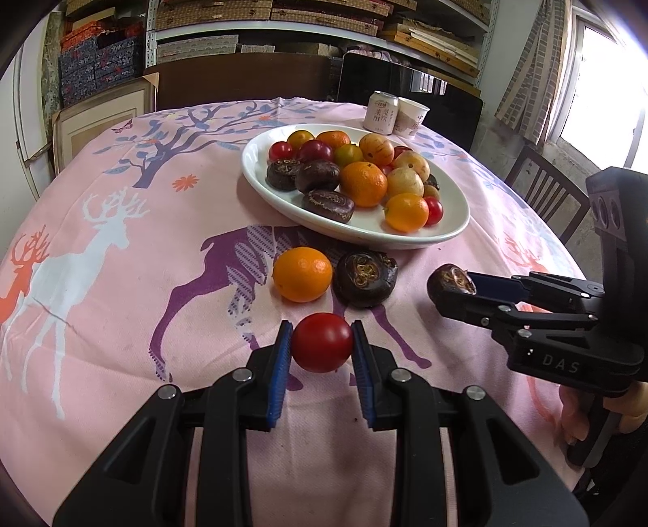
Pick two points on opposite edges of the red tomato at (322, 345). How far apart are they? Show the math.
Actual size ≈ 2.8 cm
Opposite edges: (322, 312), (322, 373)
Apparent size = 373 − 312 = 61 px
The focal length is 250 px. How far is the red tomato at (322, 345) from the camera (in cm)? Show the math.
Depth = focal length × actual size ÷ apparent size = 250 × 2.8 ÷ 61 = 11.5 cm
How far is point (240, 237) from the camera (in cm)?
19.6
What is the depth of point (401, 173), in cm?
22.1
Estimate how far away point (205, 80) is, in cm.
79.9
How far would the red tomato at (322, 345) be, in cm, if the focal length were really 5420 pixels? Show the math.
Depth = focal length × actual size ÷ apparent size = 5420 × 2.8 ÷ 61 = 248.8 cm
